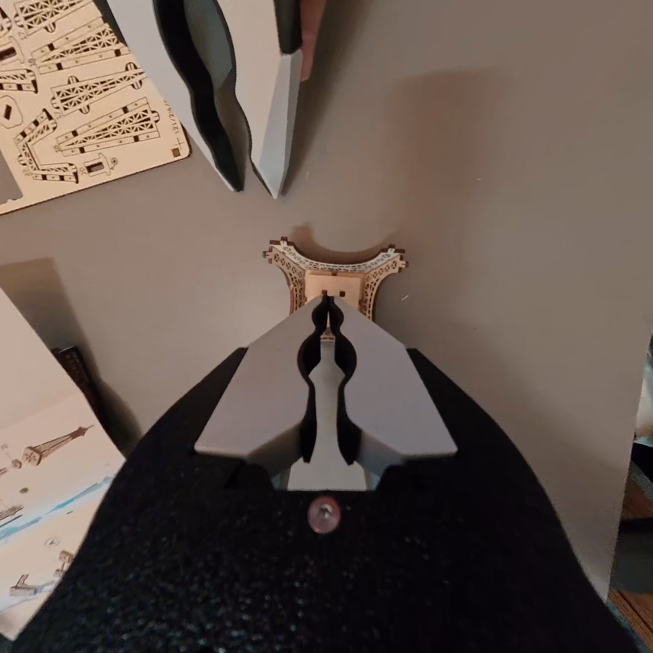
Need to know the nearer one: pixel <551, 79> or pixel <519, 391>.
(a) pixel <519, 391>
(b) pixel <551, 79>
b

Which of these two is further from the camera: pixel <103, 648>, pixel <428, 345>?
(a) pixel <428, 345>
(b) pixel <103, 648>
a

How distant is pixel <132, 310> from pixel <551, 79>?
(a) 51.6 cm
(b) 28.2 cm
b

From where the camera stands, is pixel <625, 62> or pixel <143, 609> closer?
(a) pixel <143, 609>
(b) pixel <625, 62>
a

